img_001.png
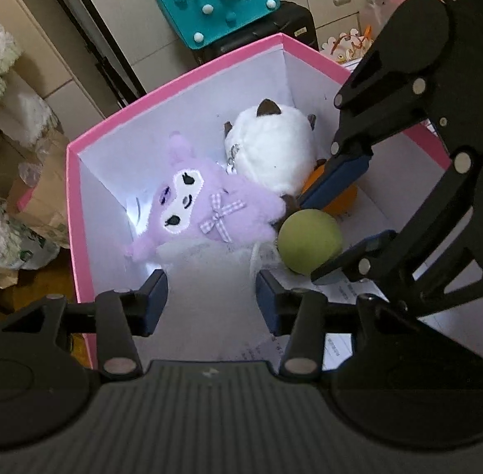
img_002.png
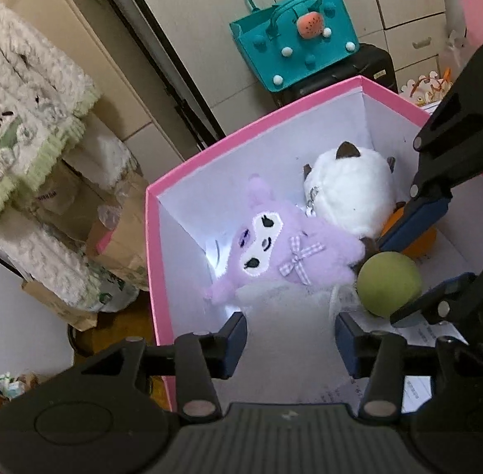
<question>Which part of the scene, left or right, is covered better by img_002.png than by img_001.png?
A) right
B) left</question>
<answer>B) left</answer>
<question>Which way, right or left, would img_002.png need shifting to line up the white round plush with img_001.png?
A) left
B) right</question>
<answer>A) left</answer>
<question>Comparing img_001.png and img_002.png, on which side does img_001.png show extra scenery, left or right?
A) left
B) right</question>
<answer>B) right</answer>
